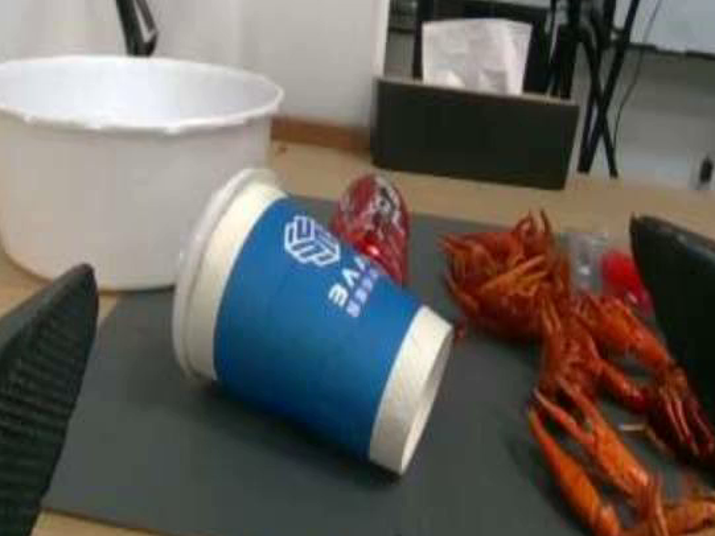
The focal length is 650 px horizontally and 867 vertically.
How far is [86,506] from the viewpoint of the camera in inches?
10.18

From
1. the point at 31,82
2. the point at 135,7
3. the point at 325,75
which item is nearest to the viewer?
the point at 31,82

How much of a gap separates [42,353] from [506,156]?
69.2 centimetres

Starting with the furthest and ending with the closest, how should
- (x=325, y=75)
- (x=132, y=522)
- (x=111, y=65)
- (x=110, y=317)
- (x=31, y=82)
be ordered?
(x=325, y=75), (x=111, y=65), (x=31, y=82), (x=110, y=317), (x=132, y=522)

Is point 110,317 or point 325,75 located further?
point 325,75

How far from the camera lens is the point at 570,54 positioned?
2.113 m

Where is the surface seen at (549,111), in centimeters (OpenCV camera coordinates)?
(21.0, -13.1, 73.0)

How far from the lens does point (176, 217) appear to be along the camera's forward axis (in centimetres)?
40.2

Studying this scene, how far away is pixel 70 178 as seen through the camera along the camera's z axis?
37.2cm

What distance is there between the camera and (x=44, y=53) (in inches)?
32.88

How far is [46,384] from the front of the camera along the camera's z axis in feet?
0.317

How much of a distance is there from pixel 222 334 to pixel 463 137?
1.624 ft

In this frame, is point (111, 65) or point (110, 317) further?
point (111, 65)

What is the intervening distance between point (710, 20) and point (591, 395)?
245.8 cm

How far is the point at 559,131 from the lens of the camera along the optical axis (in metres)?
0.739

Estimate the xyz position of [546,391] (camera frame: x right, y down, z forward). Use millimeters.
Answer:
(95, 47, 344)

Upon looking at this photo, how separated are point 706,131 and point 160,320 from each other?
2.850 metres

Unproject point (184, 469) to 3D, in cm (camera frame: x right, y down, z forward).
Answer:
(-7.7, 6.7, 28.4)

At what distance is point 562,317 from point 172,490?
23.7 cm

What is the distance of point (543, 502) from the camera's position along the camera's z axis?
300 mm

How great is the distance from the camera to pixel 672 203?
787mm

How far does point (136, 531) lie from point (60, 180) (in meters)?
0.191

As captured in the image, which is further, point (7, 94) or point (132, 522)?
point (7, 94)
